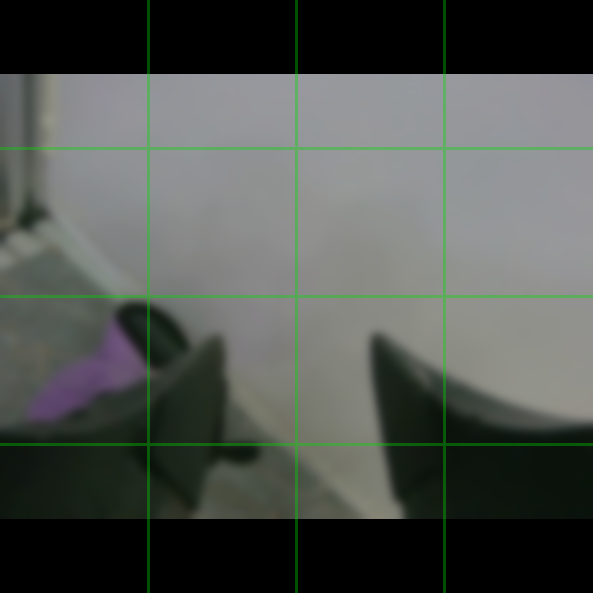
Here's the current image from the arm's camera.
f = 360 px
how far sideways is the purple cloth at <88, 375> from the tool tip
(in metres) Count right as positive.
-0.149
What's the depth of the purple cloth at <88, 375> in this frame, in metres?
0.254
